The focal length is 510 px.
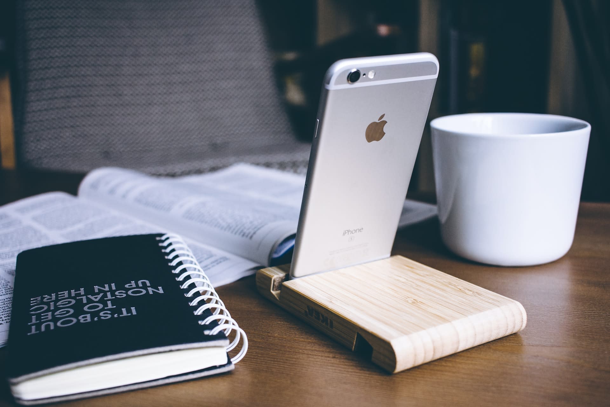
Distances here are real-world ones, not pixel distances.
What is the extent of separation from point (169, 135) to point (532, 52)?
1073mm

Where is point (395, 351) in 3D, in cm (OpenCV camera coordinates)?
(5, 8, 29)

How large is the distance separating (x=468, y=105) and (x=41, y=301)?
1.53 m

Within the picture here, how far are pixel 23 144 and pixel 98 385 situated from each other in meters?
1.28

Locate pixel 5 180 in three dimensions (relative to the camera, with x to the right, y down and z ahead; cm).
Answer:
(-52, -4, 89)

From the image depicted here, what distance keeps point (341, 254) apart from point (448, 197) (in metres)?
0.13

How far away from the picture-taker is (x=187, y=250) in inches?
17.5

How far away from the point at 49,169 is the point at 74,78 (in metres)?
0.28

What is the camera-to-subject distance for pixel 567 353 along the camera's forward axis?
0.32 m

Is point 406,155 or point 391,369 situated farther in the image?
point 406,155

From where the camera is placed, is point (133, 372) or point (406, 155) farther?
point (406, 155)

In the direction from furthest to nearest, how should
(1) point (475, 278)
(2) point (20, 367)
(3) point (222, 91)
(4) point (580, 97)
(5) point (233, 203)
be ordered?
(3) point (222, 91), (4) point (580, 97), (5) point (233, 203), (1) point (475, 278), (2) point (20, 367)

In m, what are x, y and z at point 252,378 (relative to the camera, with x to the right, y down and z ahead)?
(-0.03, 0.10, 0.30)

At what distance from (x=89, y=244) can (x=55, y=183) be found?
0.49 meters

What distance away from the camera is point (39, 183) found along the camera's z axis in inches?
33.9

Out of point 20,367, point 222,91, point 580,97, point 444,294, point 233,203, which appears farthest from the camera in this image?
point 222,91

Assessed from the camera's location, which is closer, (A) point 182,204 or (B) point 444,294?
(B) point 444,294

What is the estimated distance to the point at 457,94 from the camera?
167 centimetres

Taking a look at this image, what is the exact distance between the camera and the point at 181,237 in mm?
500

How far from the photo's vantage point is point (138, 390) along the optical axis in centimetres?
29

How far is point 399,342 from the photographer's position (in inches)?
11.6

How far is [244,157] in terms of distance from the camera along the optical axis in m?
1.28

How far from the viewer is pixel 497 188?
437 mm
